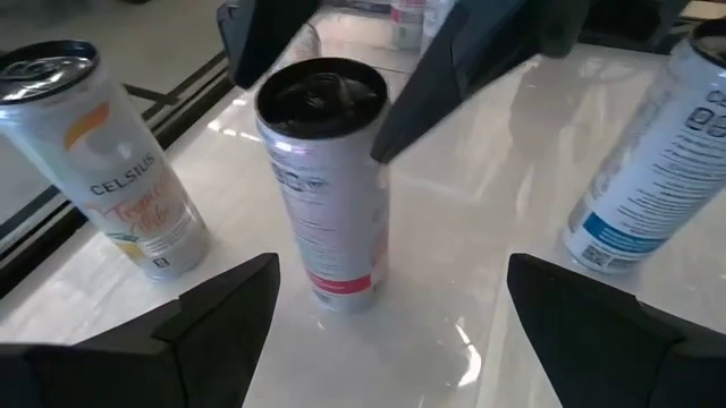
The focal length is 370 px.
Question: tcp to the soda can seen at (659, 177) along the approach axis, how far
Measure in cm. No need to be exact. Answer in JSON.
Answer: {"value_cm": 9}

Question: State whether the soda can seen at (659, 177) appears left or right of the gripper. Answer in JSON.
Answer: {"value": "right"}

